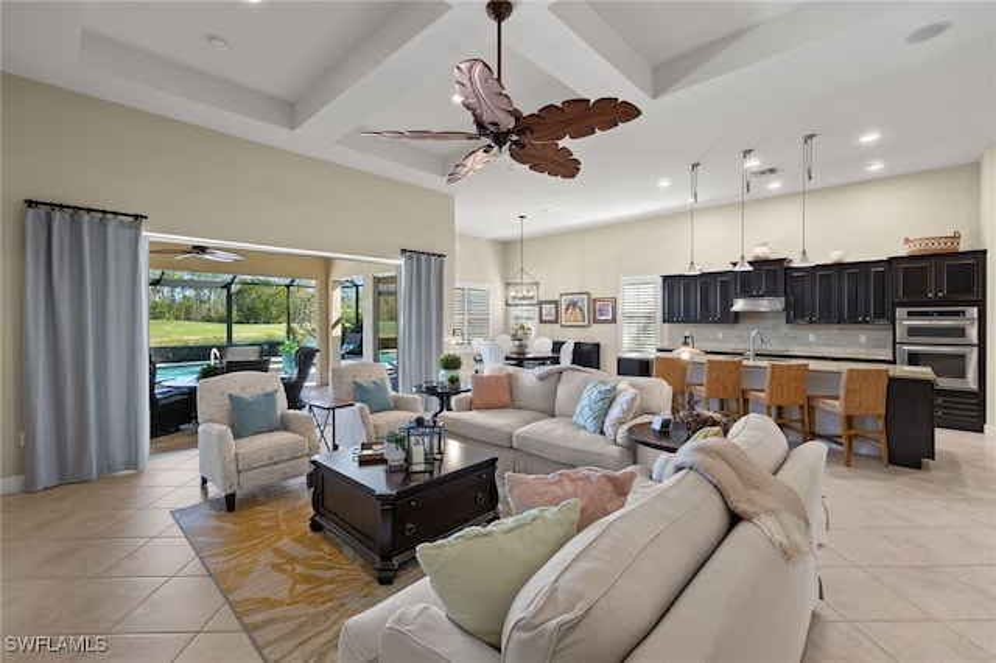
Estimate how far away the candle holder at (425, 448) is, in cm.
286.5
